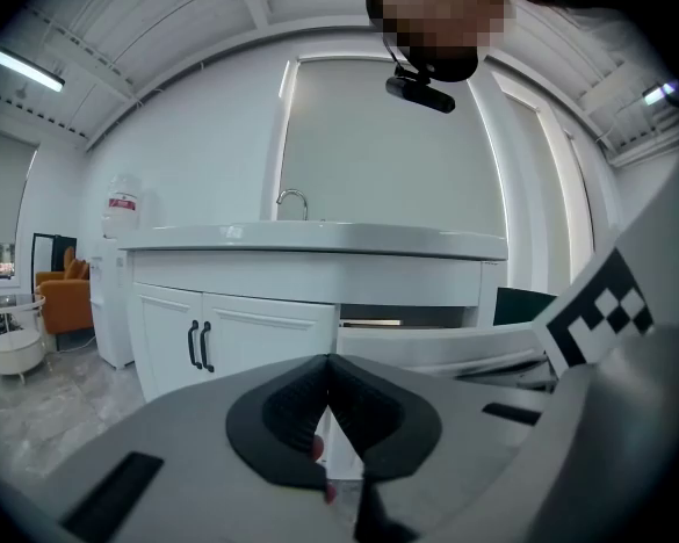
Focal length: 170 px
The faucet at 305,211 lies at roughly 72.0 cm from the camera.
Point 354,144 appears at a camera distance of 93.5 cm.
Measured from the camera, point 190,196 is 78.0 cm away.
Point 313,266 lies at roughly 30.4 cm from the camera.
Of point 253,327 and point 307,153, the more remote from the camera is point 307,153.
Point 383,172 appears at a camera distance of 93.4 cm.
